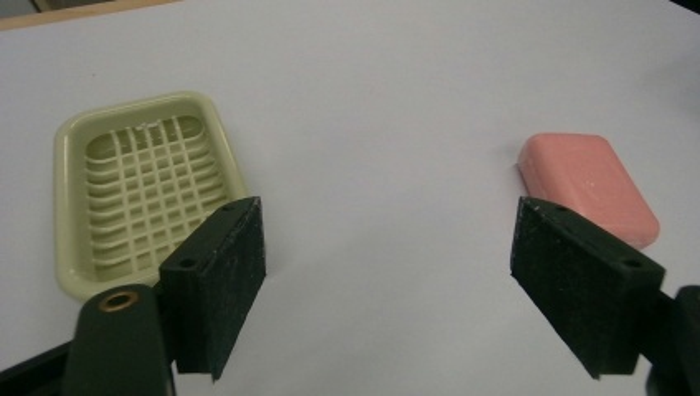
Is the dish near x=141, y=190 farther from the camera than the surface at x=662, y=109, or is it the other way around?
the surface at x=662, y=109
Find the depth of the soap near x=588, y=187.
~7.9 inches
Compute the depth of the surface at x=474, y=50 in camera coordinates.
~13.0 inches
Please tell me the depth of the surface at x=499, y=269 as seen from the camera.
~7.7 inches
How far does the camera sit from the surface at x=40, y=187?
~8.2 inches
